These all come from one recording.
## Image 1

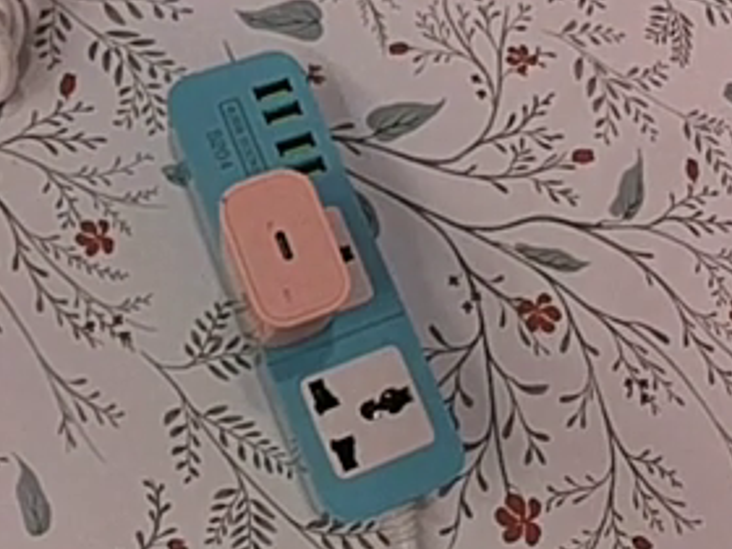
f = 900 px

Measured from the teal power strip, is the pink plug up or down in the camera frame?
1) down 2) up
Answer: 2)
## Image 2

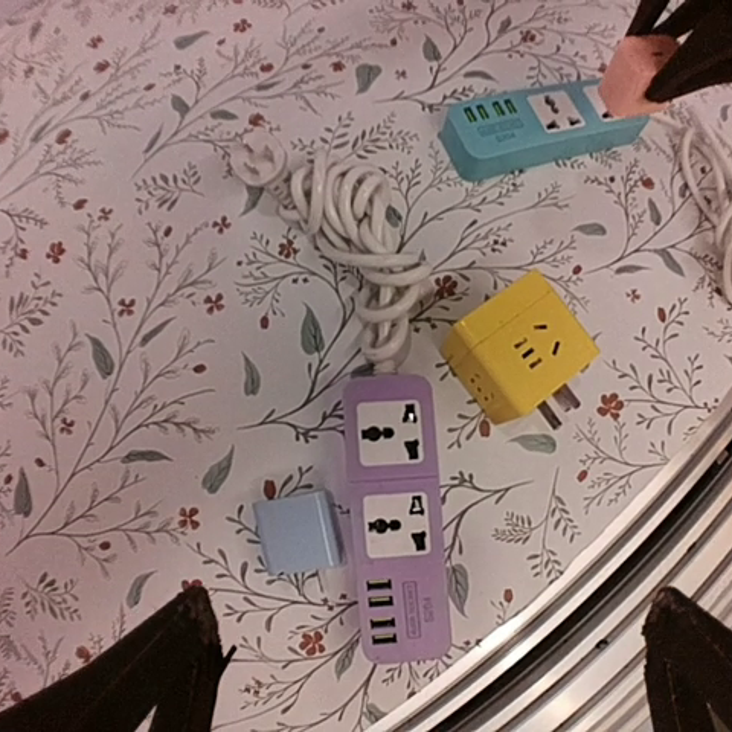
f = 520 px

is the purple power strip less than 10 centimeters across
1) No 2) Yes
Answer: 2)
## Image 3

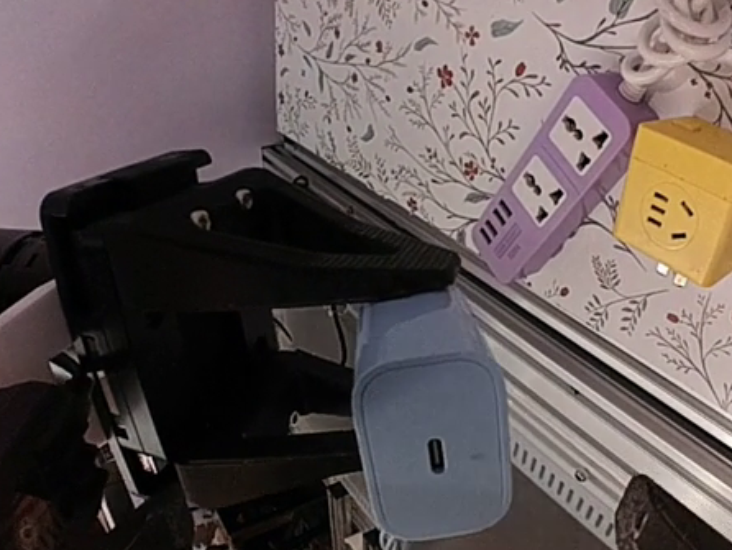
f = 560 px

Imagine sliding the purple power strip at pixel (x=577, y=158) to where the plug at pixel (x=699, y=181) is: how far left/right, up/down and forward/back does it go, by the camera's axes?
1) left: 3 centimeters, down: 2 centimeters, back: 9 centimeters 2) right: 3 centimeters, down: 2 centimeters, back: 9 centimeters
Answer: 2)
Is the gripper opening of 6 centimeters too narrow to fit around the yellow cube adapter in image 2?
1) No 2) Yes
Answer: 2)
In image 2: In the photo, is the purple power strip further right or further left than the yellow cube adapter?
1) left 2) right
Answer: 1)
